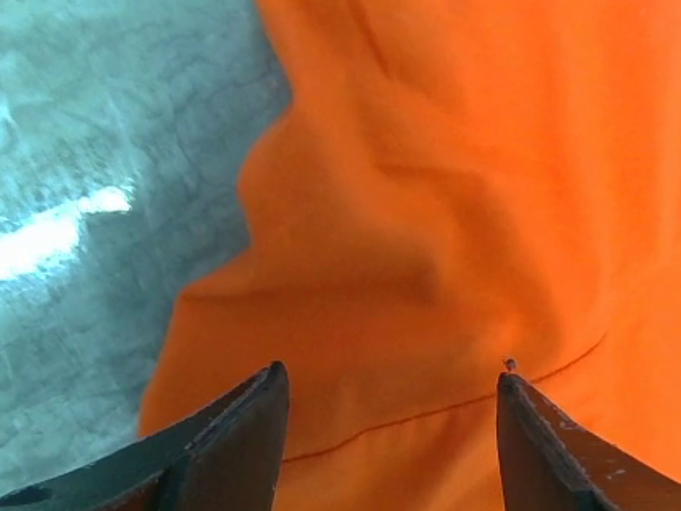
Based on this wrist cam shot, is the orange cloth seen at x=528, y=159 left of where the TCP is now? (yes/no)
no

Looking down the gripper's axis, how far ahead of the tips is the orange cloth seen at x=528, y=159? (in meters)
0.058 m

